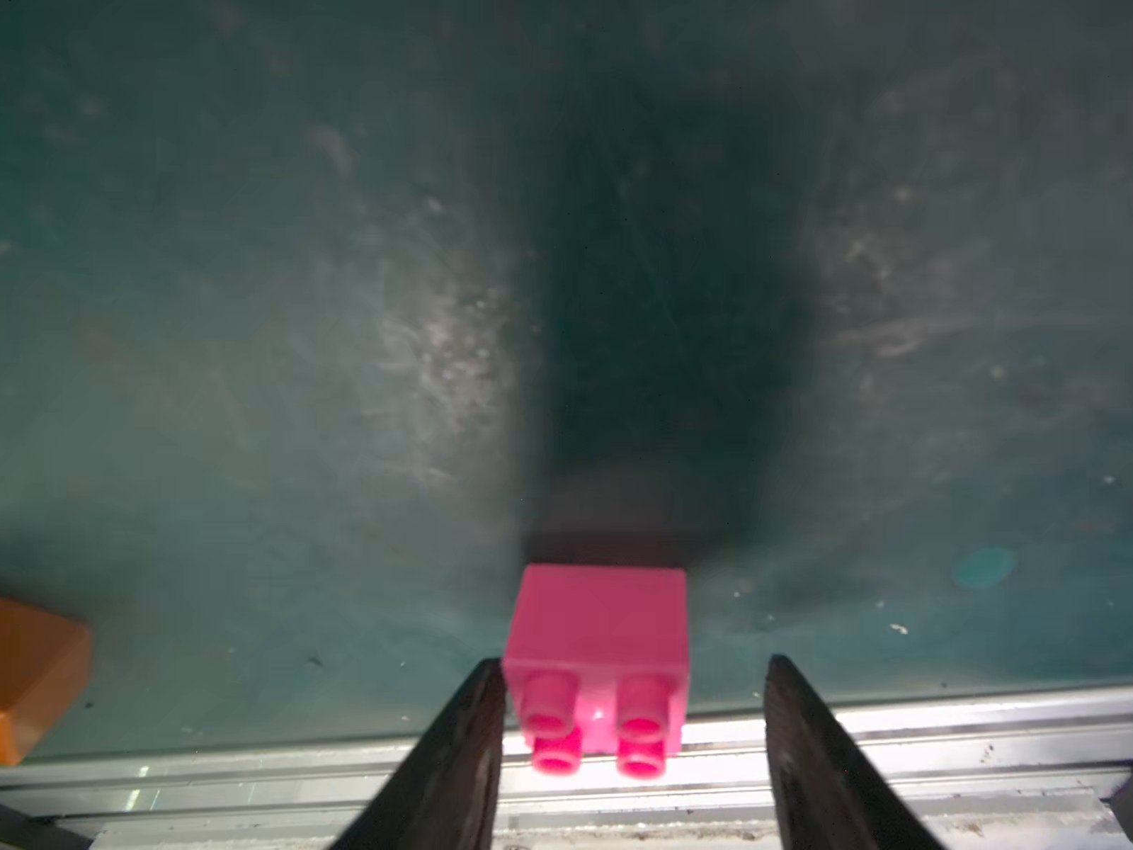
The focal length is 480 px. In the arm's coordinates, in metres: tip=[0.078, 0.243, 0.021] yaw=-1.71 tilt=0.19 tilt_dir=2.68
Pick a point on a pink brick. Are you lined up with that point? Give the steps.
Pink brick: pixel (598, 632)
Spot straight below the gripper: (624, 688)
Error right in the picture: about -0.005 m
Error up in the picture: about 0.020 m
Picture right, in the arm's axes = (cos(yaw), sin(yaw)) = (cos(-1.71), sin(-1.71)) = (-0.139, -0.990)
Picture up, in the arm's axes = (-sin(yaw), cos(yaw)) = (0.990, -0.139)
Move = error right * picture right + error up * picture up = -0.005 * (-0.139, -0.990) + 0.020 * (0.990, -0.139) = (0.020, 0.002) m
Target = tip + move = (0.078, 0.243) + (0.020, 0.002) = (0.098, 0.245) m
Length of the move = sqrt(0.020^2 + 0.002^2) = 0.02010 m
Lined up (within 0.02 m)? 0.02010 >= 0.02, so no
